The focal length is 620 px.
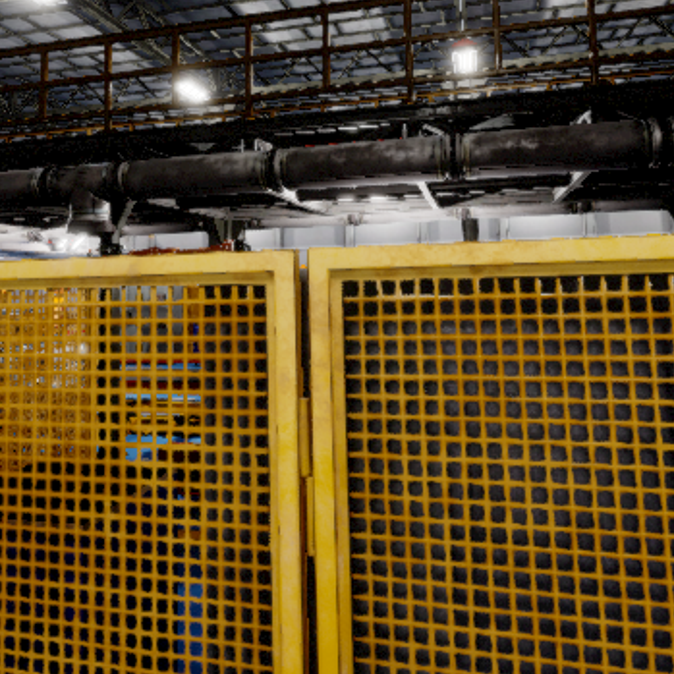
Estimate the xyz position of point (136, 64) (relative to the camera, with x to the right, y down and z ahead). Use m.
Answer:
(-6.31, -8.53, 17.96)

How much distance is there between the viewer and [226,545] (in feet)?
5.92

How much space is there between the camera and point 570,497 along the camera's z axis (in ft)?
5.22

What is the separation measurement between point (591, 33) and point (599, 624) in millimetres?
6472

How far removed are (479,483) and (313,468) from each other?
1.38 feet

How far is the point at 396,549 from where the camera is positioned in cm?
180

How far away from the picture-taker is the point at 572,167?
6152 mm

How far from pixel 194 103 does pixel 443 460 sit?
6939mm

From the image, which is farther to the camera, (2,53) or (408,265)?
(2,53)

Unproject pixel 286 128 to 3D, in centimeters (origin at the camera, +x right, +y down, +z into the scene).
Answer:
(-62, -256, 720)

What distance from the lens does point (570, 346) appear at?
1649 millimetres

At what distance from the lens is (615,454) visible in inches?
61.4

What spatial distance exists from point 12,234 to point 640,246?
1398cm

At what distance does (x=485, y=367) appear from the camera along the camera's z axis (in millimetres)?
1701

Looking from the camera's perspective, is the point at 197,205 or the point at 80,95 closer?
the point at 197,205

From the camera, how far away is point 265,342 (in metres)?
1.83

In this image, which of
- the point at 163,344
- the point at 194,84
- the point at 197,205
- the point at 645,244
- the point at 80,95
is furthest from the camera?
the point at 80,95

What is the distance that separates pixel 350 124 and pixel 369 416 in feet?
19.6

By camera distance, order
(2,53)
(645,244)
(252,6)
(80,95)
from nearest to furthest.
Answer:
(645,244) → (2,53) → (252,6) → (80,95)

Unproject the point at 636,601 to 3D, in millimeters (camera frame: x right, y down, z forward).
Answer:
(688, 589, 1586)

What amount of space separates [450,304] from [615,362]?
1.41 ft

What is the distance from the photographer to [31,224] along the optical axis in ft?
39.6
